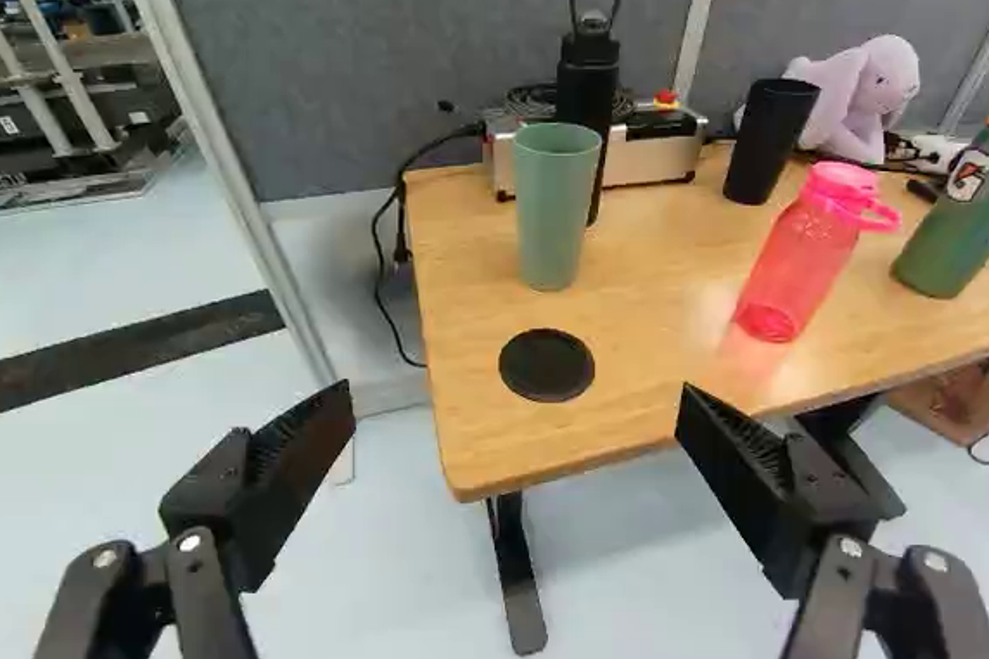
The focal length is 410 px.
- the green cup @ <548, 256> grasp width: 0.073 metres
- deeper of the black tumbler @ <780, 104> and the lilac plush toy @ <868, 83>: the lilac plush toy
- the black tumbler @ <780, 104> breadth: 0.076 metres
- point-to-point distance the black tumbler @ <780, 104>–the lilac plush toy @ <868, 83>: 0.272 metres
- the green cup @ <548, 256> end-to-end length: 0.182 metres
